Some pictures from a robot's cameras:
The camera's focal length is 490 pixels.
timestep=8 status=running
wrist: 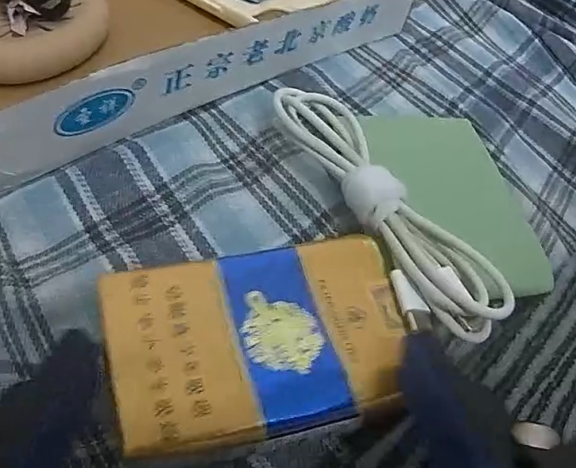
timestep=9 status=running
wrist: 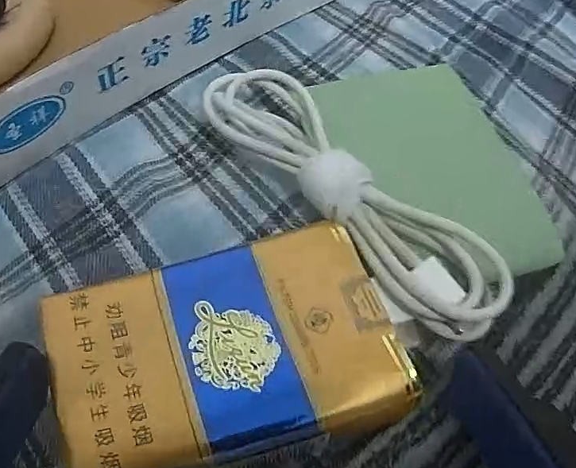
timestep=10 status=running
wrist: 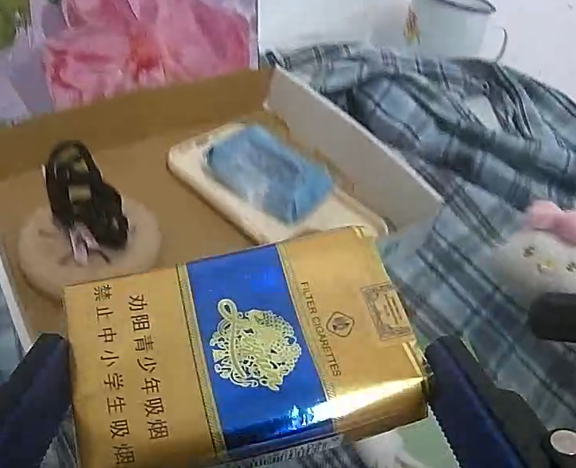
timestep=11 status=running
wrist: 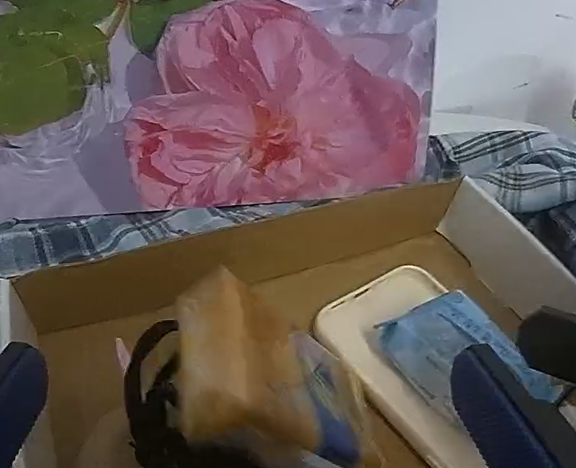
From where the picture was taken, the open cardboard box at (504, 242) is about 24.5 cm away.
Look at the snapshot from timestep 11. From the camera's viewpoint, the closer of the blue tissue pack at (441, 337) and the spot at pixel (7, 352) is the spot at pixel (7, 352).
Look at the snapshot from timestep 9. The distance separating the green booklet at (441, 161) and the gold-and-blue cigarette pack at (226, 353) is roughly 9.9 cm.
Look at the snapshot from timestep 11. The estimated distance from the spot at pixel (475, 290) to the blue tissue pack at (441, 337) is 7.9 cm.
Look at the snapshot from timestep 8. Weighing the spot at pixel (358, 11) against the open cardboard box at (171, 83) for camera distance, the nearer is the open cardboard box at (171, 83).
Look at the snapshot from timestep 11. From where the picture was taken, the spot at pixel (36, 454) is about 13.4 cm away.
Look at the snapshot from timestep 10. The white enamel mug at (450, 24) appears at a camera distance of 49.4 cm.
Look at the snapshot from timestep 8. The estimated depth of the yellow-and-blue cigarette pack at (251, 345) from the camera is 12.1 cm.
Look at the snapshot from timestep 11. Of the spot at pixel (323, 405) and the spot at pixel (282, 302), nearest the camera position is the spot at pixel (323, 405).
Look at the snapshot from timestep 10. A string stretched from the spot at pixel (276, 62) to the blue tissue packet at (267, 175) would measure 19.2 cm.
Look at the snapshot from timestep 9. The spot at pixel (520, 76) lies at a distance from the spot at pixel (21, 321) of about 22.5 cm.
